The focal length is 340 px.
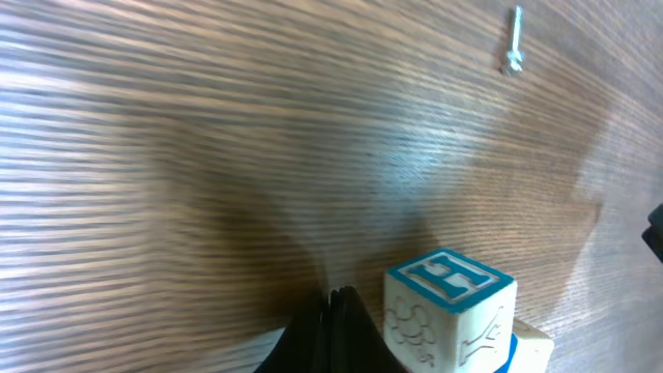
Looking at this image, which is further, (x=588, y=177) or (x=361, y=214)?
(x=588, y=177)

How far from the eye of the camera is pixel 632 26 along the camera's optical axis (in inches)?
7.05

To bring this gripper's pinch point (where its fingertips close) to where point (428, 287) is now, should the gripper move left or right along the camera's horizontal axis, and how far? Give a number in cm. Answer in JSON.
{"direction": "right", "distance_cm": 3.0}

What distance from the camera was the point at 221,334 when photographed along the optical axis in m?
0.086

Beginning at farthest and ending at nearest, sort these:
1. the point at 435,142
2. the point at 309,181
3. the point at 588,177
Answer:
the point at 588,177 → the point at 435,142 → the point at 309,181

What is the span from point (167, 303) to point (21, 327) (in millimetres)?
25

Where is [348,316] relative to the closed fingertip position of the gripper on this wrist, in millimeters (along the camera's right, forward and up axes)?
(4, -21, 5)

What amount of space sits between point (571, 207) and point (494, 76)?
10.6 cm

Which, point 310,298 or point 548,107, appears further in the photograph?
point 548,107

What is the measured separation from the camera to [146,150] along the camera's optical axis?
0.069 m

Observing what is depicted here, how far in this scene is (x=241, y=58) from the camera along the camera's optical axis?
7.5cm

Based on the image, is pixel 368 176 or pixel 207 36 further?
pixel 368 176

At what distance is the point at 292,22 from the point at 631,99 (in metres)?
0.222

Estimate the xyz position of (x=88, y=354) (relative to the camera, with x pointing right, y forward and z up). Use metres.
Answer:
(-0.052, 0.071, -0.036)

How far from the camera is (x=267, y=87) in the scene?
0.080 m

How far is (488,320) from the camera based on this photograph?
0.314 feet

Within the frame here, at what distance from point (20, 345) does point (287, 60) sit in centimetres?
8.0

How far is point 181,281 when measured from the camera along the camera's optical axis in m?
0.078

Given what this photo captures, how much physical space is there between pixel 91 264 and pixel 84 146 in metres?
0.024

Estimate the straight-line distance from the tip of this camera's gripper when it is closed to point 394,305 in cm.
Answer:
2.5

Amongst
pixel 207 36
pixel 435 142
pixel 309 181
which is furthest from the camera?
pixel 435 142

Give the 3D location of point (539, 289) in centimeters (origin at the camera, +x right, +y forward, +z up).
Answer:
(11.2, 18.1, -5.6)

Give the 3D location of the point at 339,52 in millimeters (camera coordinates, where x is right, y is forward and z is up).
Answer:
(2, 88, 35)

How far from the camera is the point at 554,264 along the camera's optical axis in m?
0.186

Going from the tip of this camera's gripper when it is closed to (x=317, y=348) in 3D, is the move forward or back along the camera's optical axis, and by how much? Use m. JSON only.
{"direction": "back", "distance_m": 0.029}

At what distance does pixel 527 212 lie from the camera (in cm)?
15.8

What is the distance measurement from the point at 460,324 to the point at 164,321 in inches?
2.93
